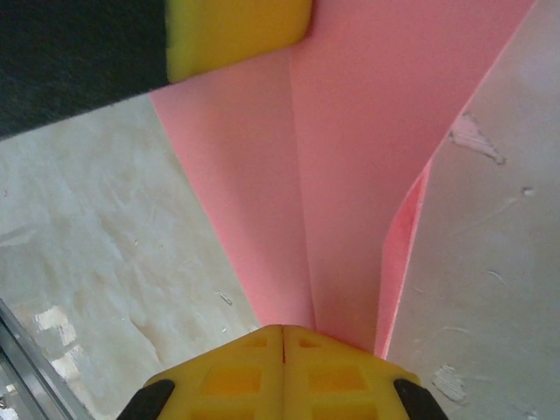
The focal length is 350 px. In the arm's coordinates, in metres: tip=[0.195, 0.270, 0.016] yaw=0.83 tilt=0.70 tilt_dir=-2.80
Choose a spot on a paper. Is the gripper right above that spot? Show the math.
Paper: pixel (350, 175)
Spot straight below the gripper: (299, 332)
Gap right in the picture: about 0.015 m
Gap up in the picture: about 0.045 m
Picture right, in the arm's axes = (cos(yaw), sin(yaw)) = (cos(0.83), sin(0.83)) = (0.675, 0.738)
Picture up, in the arm's axes = (-sin(yaw), cos(yaw)) = (-0.738, 0.675)
Move = gap right * picture right + gap up * picture up = 0.015 * (0.675, 0.738) + 0.045 * (-0.738, 0.675) = (-0.023, 0.041) m
Goal = tip + move = (0.195, 0.270) + (-0.023, 0.041) = (0.172, 0.311) m
Distance to move = sqrt((-0.023)^2 + 0.041^2) = 0.047 m
Lined up (within 0.02 m)? 0.047 >= 0.02, so no
